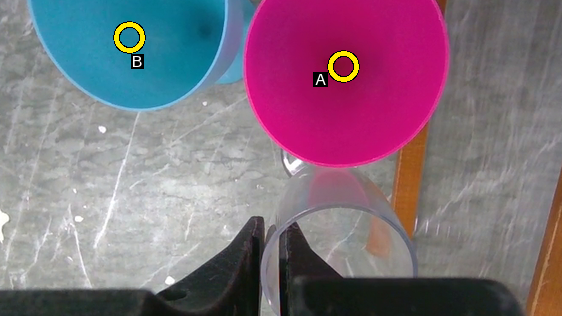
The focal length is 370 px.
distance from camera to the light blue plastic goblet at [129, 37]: 7.6 inches
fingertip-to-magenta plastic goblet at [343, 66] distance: 3.9 inches
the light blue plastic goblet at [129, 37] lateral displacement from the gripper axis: Left 3.1 inches
